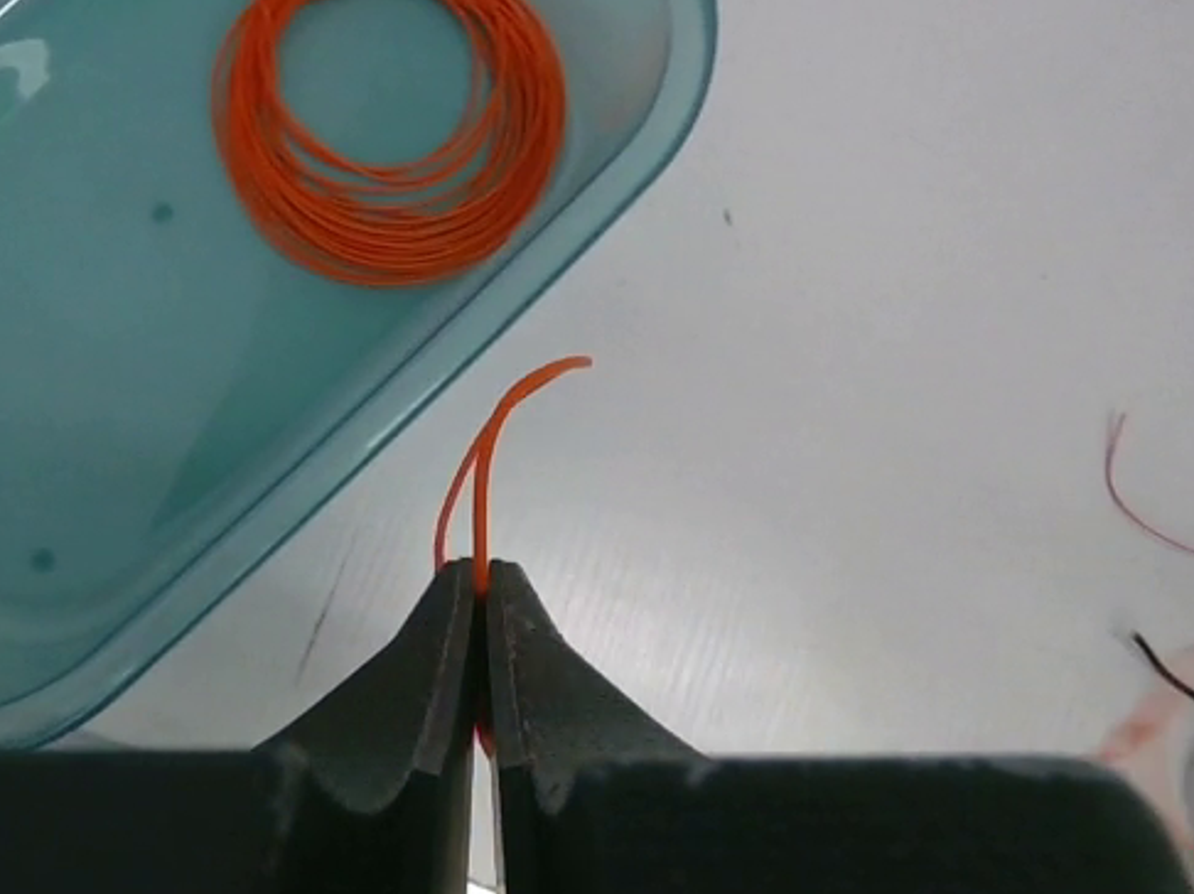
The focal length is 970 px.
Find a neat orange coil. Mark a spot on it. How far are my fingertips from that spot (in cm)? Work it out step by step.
Where the fingertips would meet: at (481, 583), depth ≈ 14.9 cm
Neat orange coil: at (418, 222), depth ≈ 36.0 cm
Ahead = object depth − fingertip depth = 36.0 − 14.9 = 21.1 cm
Right of the fingertips ≈ -2.6 cm
Down from the fingertips ≈ -11.0 cm
Distance = √(ahead² + right² + down²) = √(21.1² + (-2.6)² + (-11.0)²) = 23.9 cm
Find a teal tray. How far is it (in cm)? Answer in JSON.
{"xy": [25, 396], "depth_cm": 34.8}
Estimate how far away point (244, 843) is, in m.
0.03
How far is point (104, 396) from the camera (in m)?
0.35
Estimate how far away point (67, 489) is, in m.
0.35
